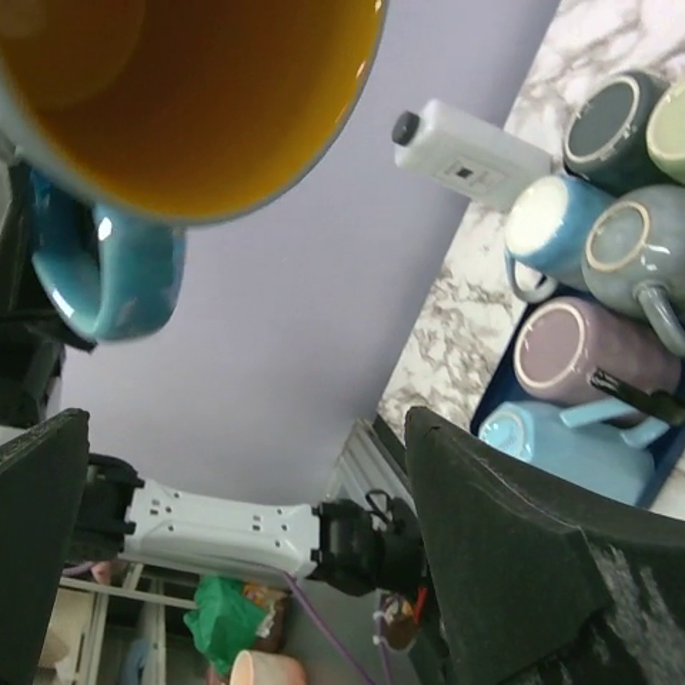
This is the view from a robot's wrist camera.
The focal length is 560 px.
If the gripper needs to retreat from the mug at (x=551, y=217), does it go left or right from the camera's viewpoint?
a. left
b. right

a

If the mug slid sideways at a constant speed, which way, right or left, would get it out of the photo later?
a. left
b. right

a

